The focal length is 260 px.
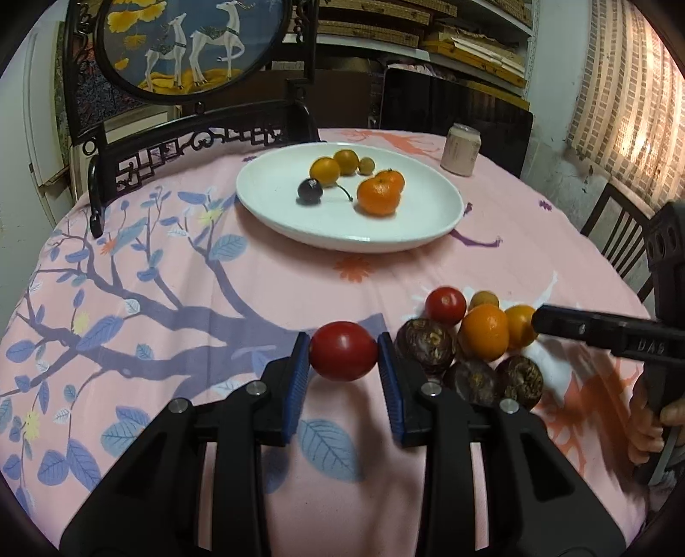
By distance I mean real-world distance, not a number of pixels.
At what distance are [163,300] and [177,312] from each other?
0.85 inches

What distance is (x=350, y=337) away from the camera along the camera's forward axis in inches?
4.39

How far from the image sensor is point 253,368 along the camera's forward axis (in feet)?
0.47

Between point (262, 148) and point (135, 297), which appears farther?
point (262, 148)

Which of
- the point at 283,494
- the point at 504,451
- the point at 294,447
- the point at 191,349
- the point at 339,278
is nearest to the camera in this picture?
the point at 504,451

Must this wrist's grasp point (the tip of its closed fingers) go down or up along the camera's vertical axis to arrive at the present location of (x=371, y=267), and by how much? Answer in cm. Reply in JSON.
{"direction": "up", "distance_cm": 3.9}

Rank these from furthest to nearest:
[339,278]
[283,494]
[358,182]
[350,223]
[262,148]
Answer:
[262,148] → [358,182] → [350,223] → [339,278] → [283,494]

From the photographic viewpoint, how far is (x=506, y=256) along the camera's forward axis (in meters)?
0.26

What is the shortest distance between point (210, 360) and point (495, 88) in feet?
5.70

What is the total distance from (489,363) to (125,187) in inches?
19.14

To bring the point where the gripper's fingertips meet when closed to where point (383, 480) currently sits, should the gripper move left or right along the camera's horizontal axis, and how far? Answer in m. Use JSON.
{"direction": "right", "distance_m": 0.022}

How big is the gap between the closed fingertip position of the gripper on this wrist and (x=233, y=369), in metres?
0.07

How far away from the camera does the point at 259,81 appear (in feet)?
2.71

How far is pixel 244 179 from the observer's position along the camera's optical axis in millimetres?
261

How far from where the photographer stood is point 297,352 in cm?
10.1

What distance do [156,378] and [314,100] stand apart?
3.673ft

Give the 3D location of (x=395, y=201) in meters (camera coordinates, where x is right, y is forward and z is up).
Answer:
(0.054, 0.258, 0.072)

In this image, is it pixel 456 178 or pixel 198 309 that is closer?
pixel 198 309

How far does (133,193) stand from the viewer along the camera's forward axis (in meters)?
0.28

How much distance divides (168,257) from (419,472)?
255mm

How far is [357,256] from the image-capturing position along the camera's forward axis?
0.753ft

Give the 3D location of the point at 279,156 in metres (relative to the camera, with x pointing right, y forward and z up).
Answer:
(-0.085, 0.326, 0.156)

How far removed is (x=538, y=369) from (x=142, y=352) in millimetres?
269

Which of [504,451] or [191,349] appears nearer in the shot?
[504,451]

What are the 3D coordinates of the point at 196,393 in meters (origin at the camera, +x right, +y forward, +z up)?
(-0.083, 0.121, -0.069)

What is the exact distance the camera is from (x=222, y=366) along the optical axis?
0.14m

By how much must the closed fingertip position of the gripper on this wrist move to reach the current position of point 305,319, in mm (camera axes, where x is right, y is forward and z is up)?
(-25, 46, 2)
